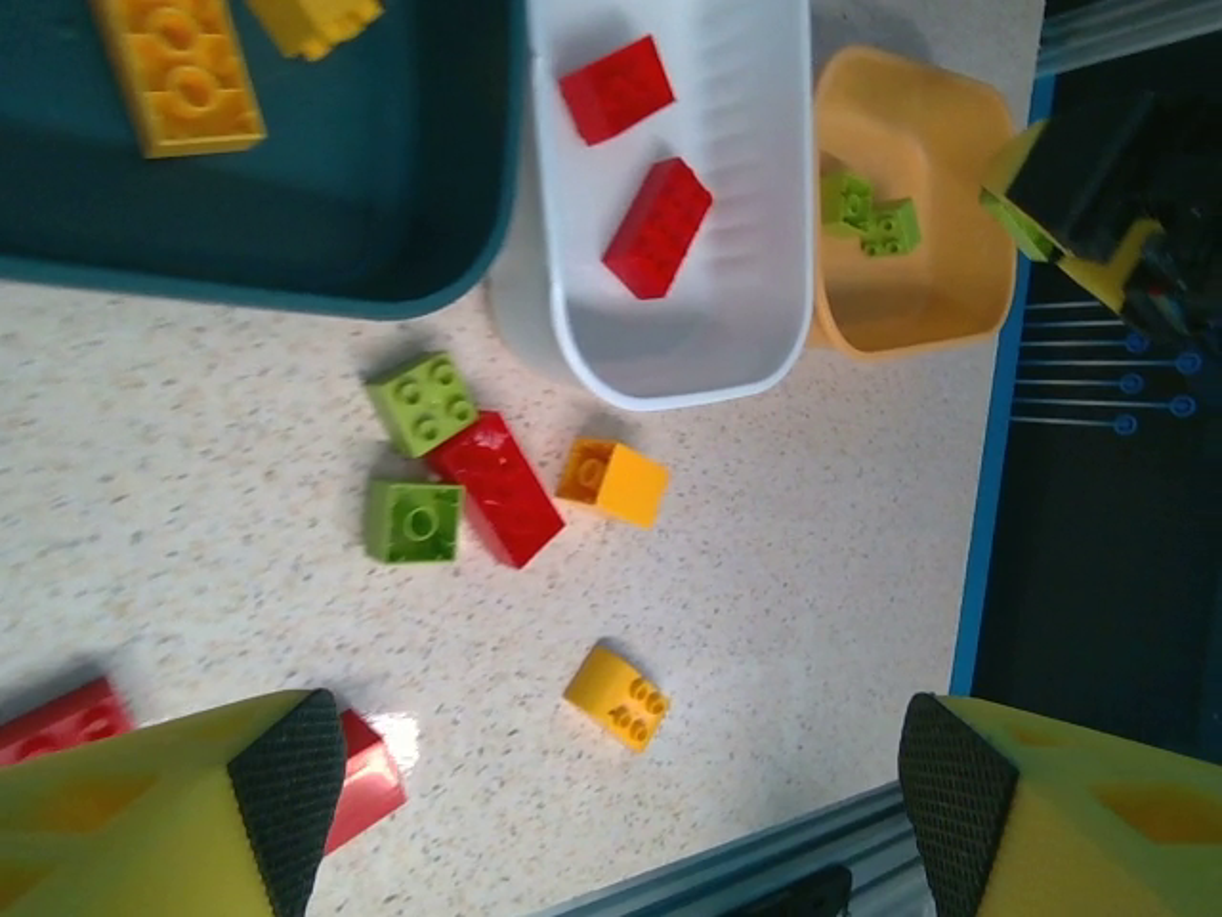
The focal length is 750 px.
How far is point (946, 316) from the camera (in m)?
0.541
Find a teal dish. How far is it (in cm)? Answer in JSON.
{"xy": [287, 249], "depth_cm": 26.7}
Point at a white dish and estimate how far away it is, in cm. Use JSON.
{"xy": [736, 115], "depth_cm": 38.2}
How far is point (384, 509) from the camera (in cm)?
28.3
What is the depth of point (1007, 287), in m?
0.524
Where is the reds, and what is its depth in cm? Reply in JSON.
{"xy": [657, 228], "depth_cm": 36.0}
